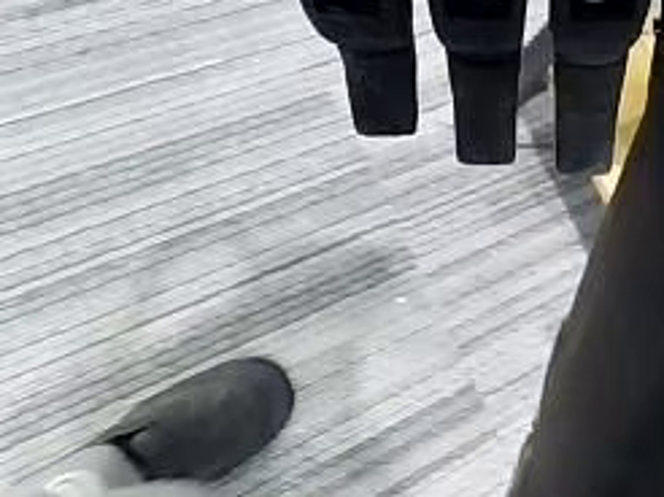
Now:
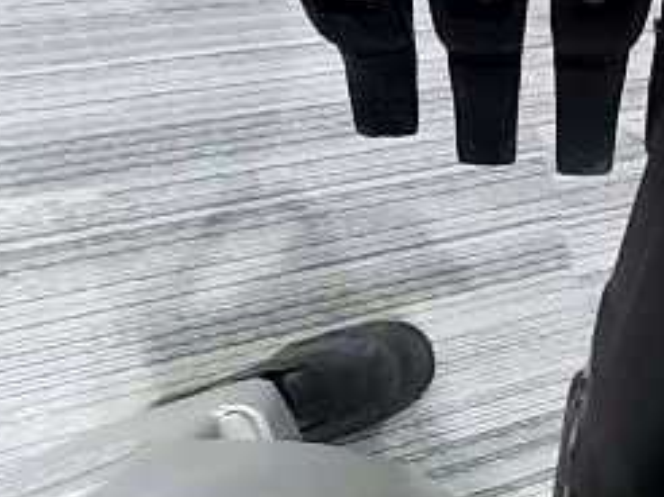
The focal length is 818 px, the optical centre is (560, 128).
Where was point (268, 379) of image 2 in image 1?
[113, 443]
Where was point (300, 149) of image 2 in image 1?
[120, 207]
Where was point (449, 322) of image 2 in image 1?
[307, 349]
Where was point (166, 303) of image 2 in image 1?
out of view
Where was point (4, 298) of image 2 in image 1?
out of view
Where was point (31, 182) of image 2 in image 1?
out of view
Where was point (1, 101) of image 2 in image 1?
out of view
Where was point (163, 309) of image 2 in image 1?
out of view
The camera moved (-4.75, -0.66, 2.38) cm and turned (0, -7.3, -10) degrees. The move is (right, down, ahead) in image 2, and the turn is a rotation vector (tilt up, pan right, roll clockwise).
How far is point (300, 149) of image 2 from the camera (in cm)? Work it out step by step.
In image 1: (120, 207)
Lens distortion: small
Corrected for the turn = (120, 207) rotated by (0, 7.3, 10) degrees = (240, 138)
Disparity in x = 240 - 300 = -60 px
Pixels from centre = 240 - 560 = -320 px
Depth = (focal length · move right - pixels from centre · move ahead) / disparity = (818 · (-4.75) - (-320) · 2.38) / (-60) = (-3885.5 - (-761.6)) / (-60) = -3123.9 / (-60) = 52.1 cm
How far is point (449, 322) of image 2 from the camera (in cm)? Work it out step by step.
In image 1: (307, 349)
Lens distortion: small
Corrected for the turn = (307, 349) rotated by (0, 7.3, 10) degrees = (384, 305)
Disparity in x = 384 - 449 = -65 px
Pixels from centre = 384 - 560 = -176 px
Depth = (focal length · move right - pixels from centre · move ahead) / disparity = (818 · (-4.75) - (-176) · 2.38) / (-65) = (-3885.5 - (-418.88)) / (-65) = -3466.62 / (-65) = 53.3 cm
